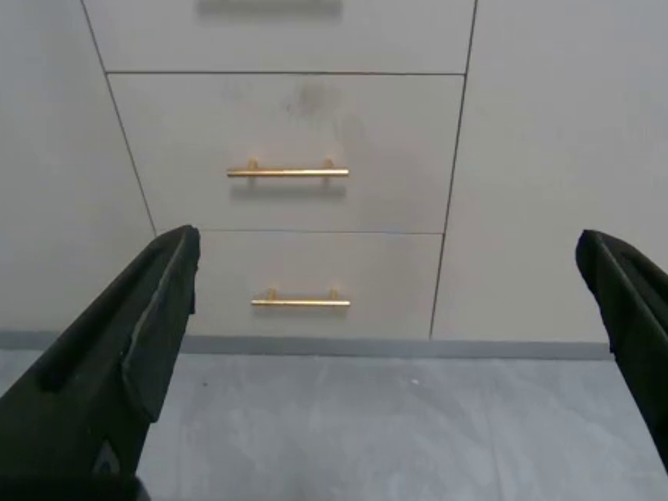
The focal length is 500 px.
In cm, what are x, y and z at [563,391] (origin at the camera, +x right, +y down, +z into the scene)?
(39.9, 24.5, 85.4)

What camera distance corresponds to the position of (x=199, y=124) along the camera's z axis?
0.652 metres

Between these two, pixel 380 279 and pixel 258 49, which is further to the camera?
pixel 380 279

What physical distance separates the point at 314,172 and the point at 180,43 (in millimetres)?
222

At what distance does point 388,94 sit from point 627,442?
66.4 cm

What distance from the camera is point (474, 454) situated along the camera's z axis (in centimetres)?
79.2

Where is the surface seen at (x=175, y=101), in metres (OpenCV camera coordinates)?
(-0.197, -0.185, 0.633)

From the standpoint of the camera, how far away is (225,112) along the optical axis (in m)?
0.641

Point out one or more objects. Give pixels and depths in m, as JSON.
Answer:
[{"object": "grey tiled floor", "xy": [373, 425], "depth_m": 0.831}]

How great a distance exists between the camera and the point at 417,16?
1.846 ft

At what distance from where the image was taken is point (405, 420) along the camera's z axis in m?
0.832

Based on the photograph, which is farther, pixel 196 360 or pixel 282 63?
pixel 196 360

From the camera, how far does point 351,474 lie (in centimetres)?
78.3

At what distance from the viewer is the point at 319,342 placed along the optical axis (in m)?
0.934

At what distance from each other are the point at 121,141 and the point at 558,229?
647 millimetres

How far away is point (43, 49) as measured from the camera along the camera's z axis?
0.594 metres

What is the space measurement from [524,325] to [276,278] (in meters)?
0.466
